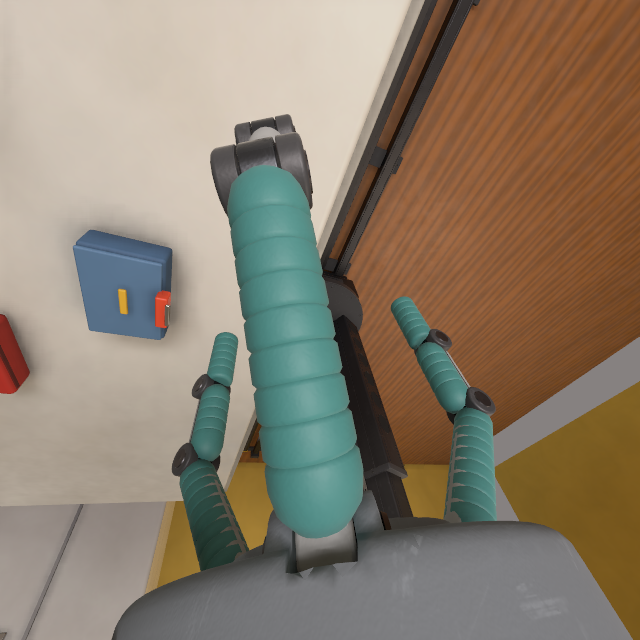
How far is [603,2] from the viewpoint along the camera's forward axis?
0.836 m

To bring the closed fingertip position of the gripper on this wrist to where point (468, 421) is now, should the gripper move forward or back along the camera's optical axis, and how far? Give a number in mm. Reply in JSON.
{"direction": "back", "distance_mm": 50}

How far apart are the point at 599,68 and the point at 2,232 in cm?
163.7

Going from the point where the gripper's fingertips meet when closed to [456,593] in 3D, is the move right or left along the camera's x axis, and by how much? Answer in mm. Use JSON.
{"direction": "right", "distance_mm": 26}

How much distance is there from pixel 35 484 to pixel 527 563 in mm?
1214

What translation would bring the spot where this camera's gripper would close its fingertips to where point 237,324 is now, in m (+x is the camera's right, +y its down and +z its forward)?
(-0.139, 0.033, 0.334)

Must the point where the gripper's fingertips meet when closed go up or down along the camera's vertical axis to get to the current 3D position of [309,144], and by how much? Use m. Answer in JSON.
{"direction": "up", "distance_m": 0.185}

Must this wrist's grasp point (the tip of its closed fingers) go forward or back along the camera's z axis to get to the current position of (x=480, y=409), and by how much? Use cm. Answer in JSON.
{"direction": "back", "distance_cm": 4.5}

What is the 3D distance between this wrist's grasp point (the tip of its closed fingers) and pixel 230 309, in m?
0.342

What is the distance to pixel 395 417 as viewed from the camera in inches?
93.90

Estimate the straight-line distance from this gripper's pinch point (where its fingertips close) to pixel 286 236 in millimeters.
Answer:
127

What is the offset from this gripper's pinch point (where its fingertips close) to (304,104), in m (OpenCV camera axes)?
(-0.007, -0.213, 0.137)

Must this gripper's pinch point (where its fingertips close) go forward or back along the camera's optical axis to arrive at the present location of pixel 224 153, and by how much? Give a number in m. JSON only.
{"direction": "back", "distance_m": 0.121}

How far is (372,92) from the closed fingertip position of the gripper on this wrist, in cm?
27.6

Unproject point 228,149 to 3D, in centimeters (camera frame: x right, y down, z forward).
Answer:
(-1.7, -3.2, 5.3)

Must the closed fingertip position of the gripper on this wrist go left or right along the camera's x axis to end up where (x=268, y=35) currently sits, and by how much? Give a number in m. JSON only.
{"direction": "left", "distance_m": 0.040}

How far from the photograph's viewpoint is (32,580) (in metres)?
0.930

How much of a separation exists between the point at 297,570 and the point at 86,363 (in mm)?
647

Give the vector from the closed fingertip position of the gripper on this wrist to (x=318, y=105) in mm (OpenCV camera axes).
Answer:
(8, -214, 140)

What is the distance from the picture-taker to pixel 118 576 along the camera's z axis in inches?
39.45
